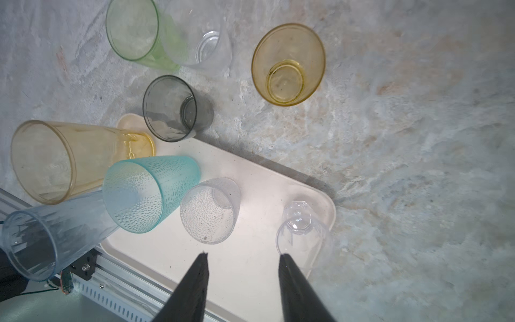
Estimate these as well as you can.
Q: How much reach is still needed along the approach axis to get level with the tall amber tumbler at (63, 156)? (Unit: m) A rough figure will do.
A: about 0.10 metres
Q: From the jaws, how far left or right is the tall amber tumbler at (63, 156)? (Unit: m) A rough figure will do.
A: 0.19 metres to the left
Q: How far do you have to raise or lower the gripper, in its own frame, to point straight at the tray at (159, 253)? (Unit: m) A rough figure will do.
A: 0.22 metres down
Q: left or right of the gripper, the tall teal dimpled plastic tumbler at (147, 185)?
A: left
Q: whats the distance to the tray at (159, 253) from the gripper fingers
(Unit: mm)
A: about 326 millimetres
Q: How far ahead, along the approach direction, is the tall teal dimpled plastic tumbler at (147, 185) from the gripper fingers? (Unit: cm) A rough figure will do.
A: about 10 centimetres
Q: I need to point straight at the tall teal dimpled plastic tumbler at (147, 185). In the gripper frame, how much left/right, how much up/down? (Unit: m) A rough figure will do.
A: 0.11 metres to the left / 0.02 metres down
